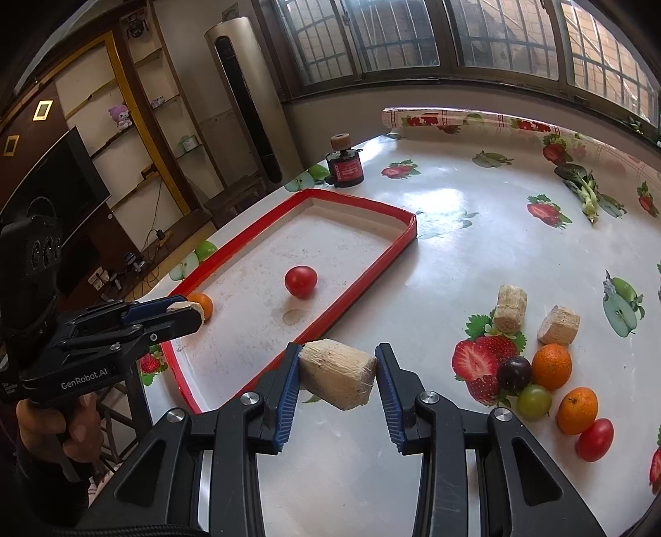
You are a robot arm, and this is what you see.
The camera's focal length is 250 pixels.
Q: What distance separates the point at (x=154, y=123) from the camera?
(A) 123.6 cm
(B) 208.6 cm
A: (A) 123.6 cm
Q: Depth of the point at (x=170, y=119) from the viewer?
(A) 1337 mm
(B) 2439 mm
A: (A) 1337 mm
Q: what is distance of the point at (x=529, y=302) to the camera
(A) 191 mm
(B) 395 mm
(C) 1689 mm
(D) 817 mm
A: (A) 191 mm
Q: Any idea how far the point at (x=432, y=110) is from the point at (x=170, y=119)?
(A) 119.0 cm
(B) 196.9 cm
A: (B) 196.9 cm
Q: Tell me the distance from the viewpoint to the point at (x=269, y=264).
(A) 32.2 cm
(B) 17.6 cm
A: (A) 32.2 cm
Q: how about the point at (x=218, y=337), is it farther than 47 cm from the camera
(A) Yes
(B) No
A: (B) No
